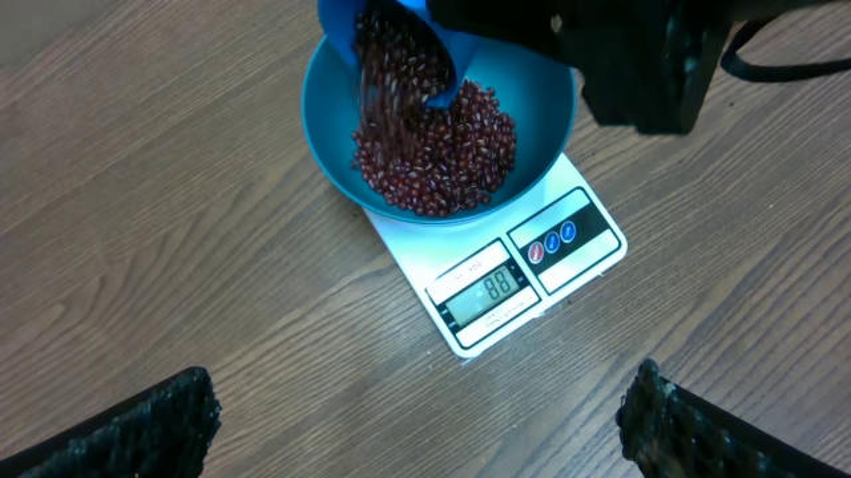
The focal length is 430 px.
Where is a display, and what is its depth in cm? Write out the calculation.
Pixel: (495, 287)
Opposite edges: (453, 315), (512, 276)
Span in pixels = sqrt((512 - 453)^2 + (315 - 276)^2) = 71 px
True span: about 5.2 cm
Depth = focal length * true span / span in pixels = 430 * 5.2 / 71 = 31.5 cm
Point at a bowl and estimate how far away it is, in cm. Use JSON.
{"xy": [533, 81], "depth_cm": 30.0}
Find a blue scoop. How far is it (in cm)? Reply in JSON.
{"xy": [338, 33], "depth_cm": 24.5}
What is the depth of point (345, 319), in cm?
33.5
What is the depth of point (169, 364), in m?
0.337
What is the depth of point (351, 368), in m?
0.326
